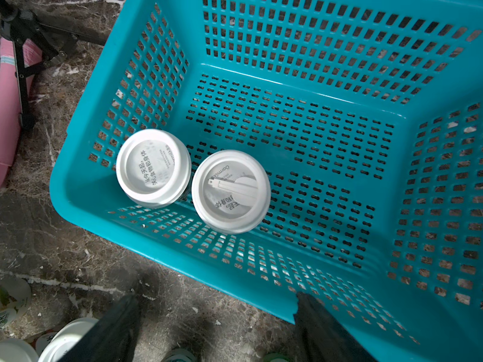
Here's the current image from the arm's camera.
what in-plane offset gets the end effector aligned with the basket at pixel (355,92) in the wrist cam view
Answer in inches. Format: JSON Use signs: + is left and down.
Answer: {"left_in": -6.6, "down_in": -2.9}
gap between jaw tips and the pink slim bottle at pixel (3,128) in inches? Format: JSON
Answer: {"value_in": 14.5}
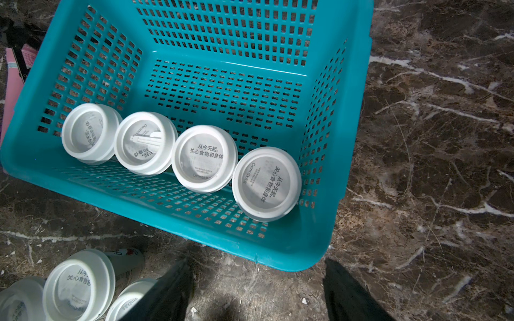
what in-plane offset gets the end effector aligned with the turquoise basket at pixel (257,68) in the wrist cam view
Answer in inches. Format: JSON Positive means left and down.
Answer: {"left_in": -0.1, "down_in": -3.4}
